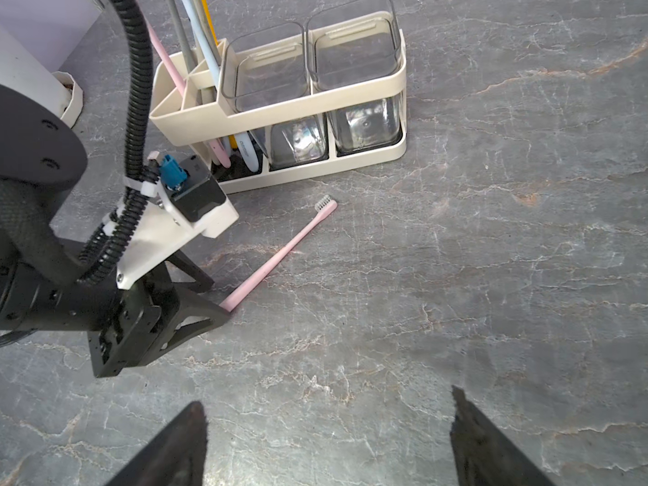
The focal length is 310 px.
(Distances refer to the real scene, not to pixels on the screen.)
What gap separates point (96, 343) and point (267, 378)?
13.3cm

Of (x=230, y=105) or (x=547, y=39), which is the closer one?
(x=230, y=105)

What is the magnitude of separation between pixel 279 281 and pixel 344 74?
0.605ft

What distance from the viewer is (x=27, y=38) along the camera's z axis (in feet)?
1.910

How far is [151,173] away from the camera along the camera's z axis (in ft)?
0.575

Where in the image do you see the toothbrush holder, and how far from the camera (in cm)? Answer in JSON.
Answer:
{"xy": [290, 107], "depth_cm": 27.0}

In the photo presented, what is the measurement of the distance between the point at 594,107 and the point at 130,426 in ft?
1.752

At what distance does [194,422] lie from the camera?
3.40 inches

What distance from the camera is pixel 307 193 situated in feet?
1.116

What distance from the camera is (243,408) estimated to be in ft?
0.888

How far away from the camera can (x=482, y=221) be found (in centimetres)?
28.5

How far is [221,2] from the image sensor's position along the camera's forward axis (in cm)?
53.9

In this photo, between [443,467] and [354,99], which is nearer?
[443,467]

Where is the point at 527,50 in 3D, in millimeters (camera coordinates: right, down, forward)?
(231, -203, 348)

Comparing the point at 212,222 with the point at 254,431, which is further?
the point at 254,431

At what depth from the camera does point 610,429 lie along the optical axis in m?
0.209

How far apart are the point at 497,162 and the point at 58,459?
504 millimetres

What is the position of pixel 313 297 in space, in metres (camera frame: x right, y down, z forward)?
(-0.010, 0.048, 0.295)
